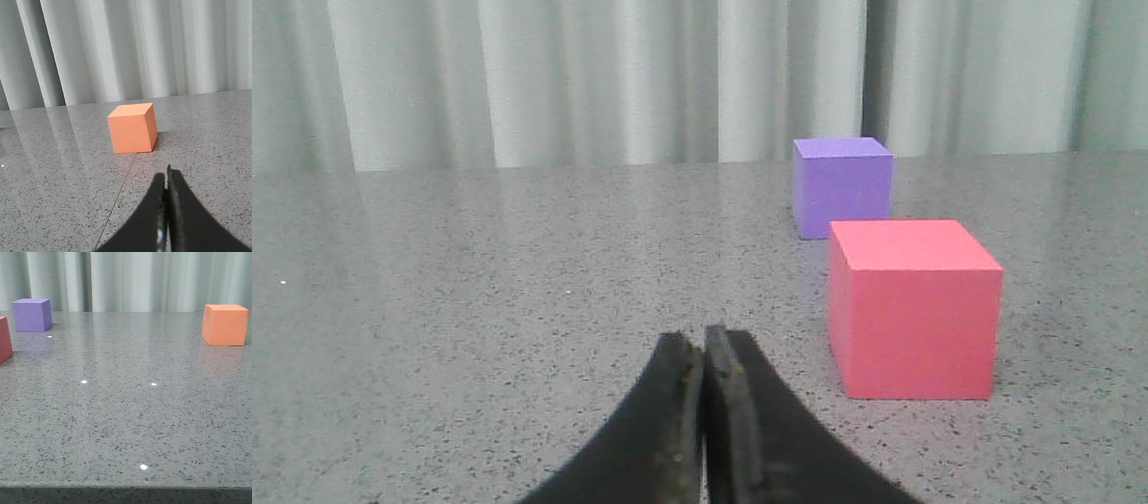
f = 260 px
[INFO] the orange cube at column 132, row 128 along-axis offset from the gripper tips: 10.4in
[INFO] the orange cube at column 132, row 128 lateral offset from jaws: Left: 2.0in
